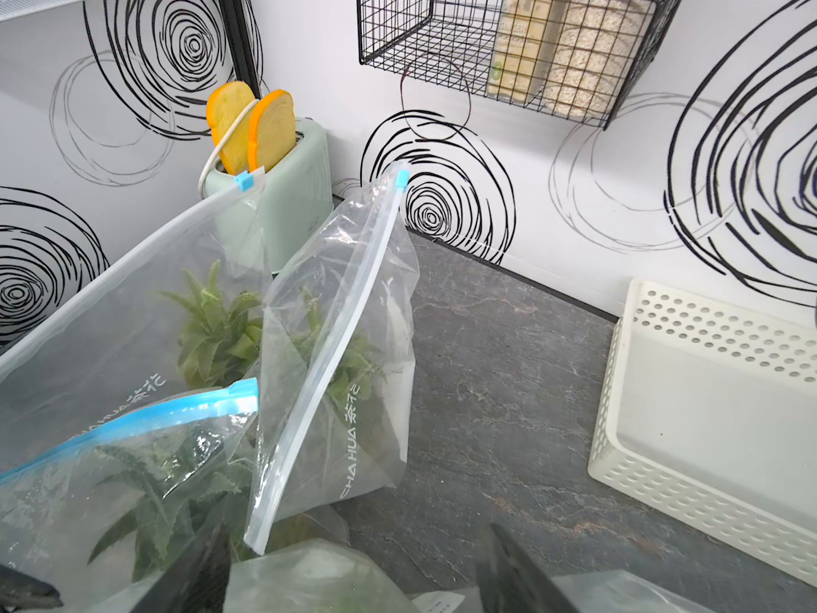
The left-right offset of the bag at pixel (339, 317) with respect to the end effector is eleven millimetres left.
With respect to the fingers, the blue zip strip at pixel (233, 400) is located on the left.
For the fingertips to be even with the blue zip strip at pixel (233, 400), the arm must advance eighty-six millimetres.
